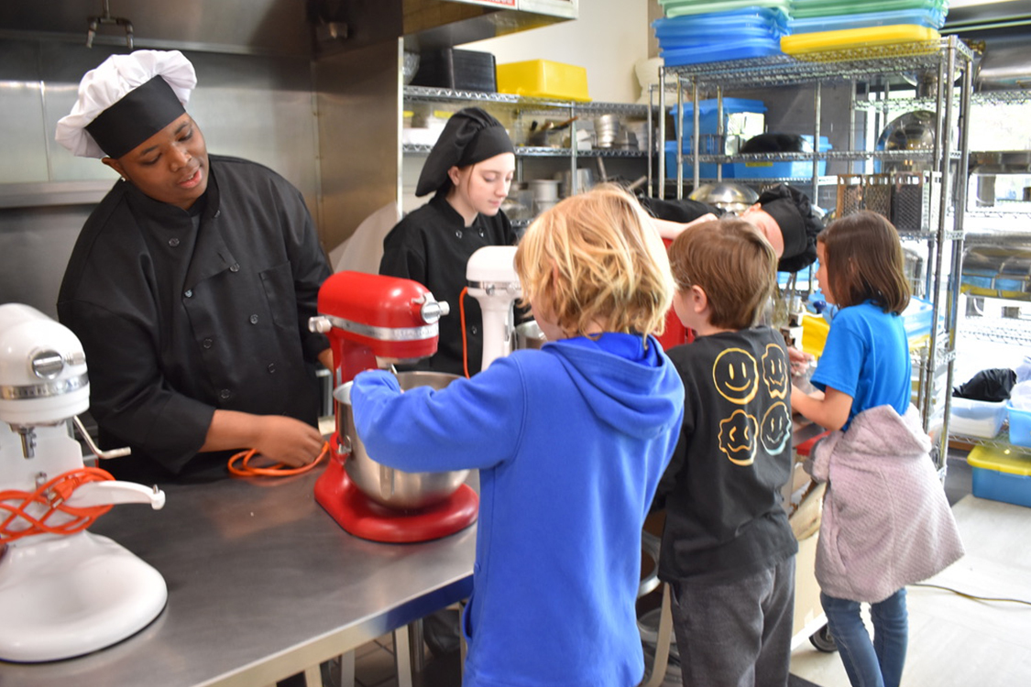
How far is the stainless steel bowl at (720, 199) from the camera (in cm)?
297.9
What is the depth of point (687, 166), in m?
4.707
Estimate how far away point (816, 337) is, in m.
2.779
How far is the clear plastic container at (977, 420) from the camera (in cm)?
414.1
